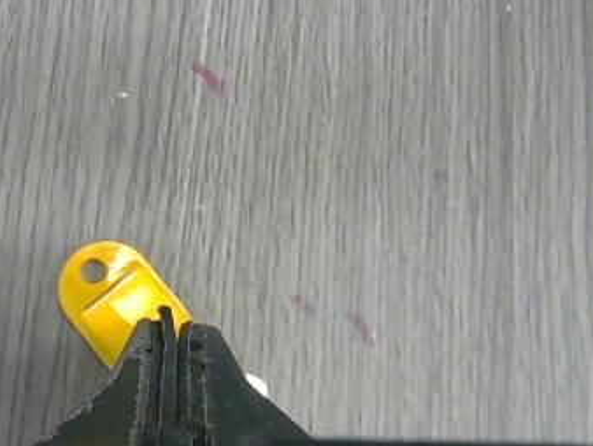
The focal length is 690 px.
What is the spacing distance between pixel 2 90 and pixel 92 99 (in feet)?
0.070

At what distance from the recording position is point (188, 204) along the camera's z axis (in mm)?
165

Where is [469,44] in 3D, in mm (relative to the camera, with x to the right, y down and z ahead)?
(46, -48, 197)

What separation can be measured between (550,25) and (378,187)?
0.237 ft

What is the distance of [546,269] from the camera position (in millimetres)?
188

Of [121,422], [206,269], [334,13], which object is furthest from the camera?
[334,13]

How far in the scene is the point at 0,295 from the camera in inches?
5.83

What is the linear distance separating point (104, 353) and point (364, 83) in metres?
0.096

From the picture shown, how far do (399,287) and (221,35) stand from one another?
0.078 m

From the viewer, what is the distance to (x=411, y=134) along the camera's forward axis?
0.186 metres

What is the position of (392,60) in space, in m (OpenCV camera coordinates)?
(0.024, -0.043, 0.190)

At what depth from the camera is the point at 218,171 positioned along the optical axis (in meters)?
0.169

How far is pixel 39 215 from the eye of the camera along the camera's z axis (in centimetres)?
15.5

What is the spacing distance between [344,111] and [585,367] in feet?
0.293

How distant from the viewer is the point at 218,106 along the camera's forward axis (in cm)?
17.3

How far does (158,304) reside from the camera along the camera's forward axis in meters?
0.152

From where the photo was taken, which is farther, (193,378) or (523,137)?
(523,137)

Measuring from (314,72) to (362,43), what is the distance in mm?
16

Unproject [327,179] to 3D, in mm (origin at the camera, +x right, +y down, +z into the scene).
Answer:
(7, -11, 177)

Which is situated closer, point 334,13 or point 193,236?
point 193,236

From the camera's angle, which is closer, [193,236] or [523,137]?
[193,236]

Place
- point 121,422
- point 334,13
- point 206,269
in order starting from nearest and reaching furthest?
point 121,422 → point 206,269 → point 334,13

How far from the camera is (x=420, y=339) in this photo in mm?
174
